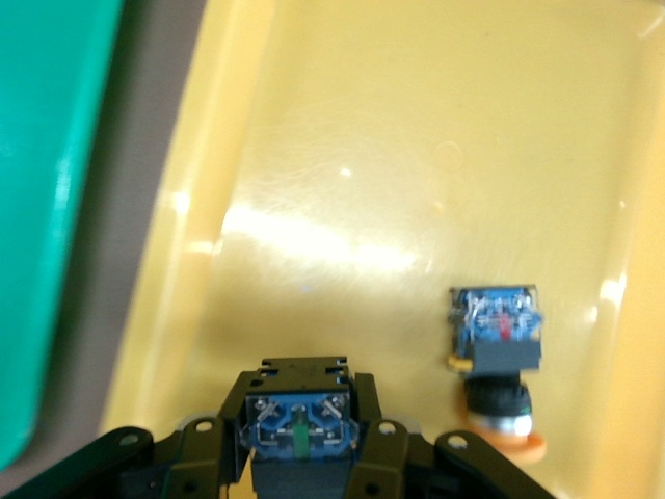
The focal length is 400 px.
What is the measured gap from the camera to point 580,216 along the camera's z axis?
217 mm

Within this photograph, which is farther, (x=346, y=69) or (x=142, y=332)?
(x=346, y=69)

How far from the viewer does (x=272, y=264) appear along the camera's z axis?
207 mm

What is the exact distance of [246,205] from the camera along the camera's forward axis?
0.207 m

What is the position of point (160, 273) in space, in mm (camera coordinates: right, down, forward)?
(-80, 10, 184)

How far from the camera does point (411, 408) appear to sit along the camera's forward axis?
0.208 metres

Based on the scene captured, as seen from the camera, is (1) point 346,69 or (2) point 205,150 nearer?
(2) point 205,150

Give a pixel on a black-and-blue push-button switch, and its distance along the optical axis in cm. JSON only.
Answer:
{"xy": [295, 426], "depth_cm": 12.3}

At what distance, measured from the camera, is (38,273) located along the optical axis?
18.2 cm

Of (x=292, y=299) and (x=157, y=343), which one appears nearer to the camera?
(x=157, y=343)

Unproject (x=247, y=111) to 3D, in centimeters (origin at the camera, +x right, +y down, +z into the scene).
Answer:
(-4.5, -7.2, 20.7)

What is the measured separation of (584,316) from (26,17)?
1.094 ft

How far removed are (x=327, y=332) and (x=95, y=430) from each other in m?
0.126

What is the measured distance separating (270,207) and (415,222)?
76 millimetres

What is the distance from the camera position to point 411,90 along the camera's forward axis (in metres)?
0.216

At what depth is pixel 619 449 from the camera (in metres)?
0.203

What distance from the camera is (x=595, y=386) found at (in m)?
0.212

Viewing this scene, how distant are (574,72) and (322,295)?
0.610 feet
